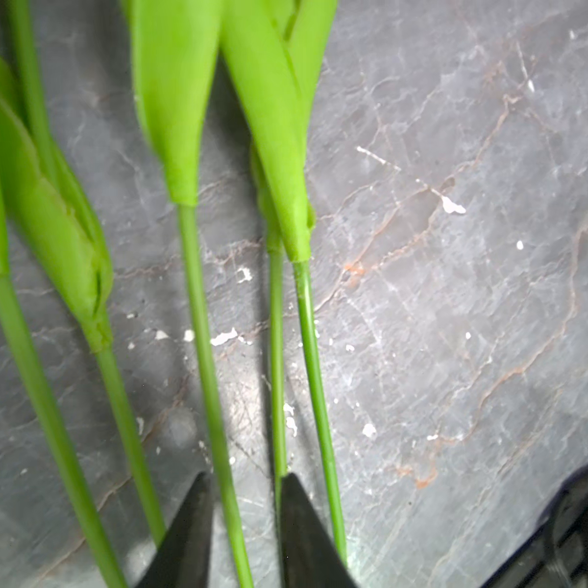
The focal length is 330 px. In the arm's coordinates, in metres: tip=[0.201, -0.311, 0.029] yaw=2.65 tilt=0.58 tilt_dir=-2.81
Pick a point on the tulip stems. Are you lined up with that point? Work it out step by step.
Tulip stems: pixel (203, 331)
Going straight down, the gripper lands at: (222, 448)
Gap right in the picture ≈ -0.007 m
Gap up in the picture ≈ 0.039 m
Picture right, in the arm's axes = (cos(yaw), sin(yaw)) = (cos(2.65), sin(2.65)) = (-0.882, 0.472)
Picture up, in the arm's axes = (-sin(yaw), cos(yaw)) = (-0.472, -0.882)
Move = gap right * picture right + gap up * picture up = -0.007 * (-0.882, 0.472) + 0.039 * (-0.472, -0.882) = (-0.012, -0.038) m
Target = tip + move = (0.201, -0.311) + (-0.012, -0.038) = (0.189, -0.349) m
Length of the move = sqrt((-0.012)^2 + (-0.038)^2) = 0.040 m
Lined up (within 0.02 m)? 0.040 >= 0.02, so no
